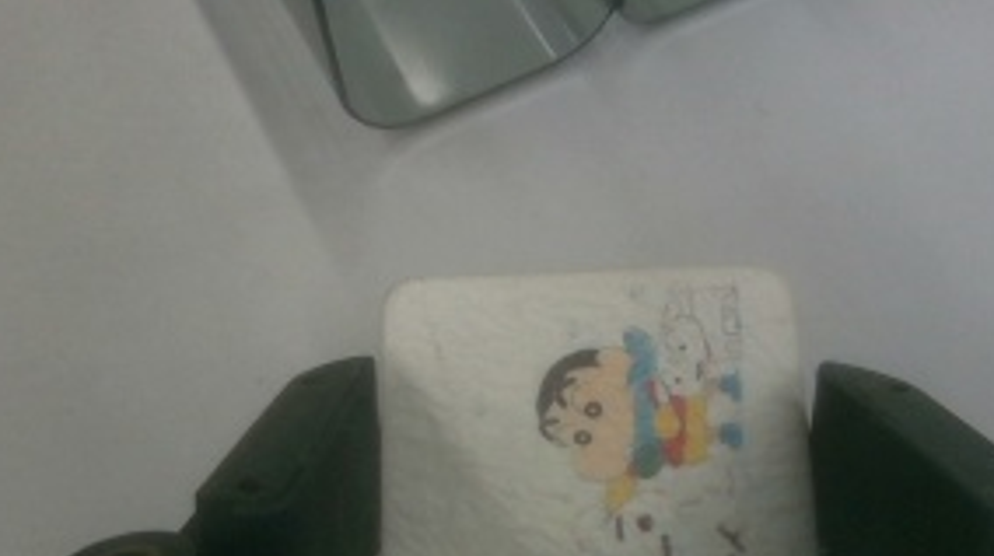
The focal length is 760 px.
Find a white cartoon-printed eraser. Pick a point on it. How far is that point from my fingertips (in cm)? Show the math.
Where the fingertips would meet: at (583, 404), depth ≈ 11.2 cm
White cartoon-printed eraser: at (600, 547), depth ≈ 8.7 cm
Forward = object depth - fingertip depth = 8.7 - 11.2 = -2.5 cm
Right of the fingertips ≈ 0.0 cm
Down from the fingertips ≈ 1.5 cm
Total distance = sqrt(forward^2 + right^2 + down^2) = sqrt((-2.5)^2 + 0.0^2 + 1.5^2) = 2.9 cm
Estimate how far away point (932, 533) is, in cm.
7.1
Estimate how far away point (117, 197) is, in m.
0.151
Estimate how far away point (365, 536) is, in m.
0.087
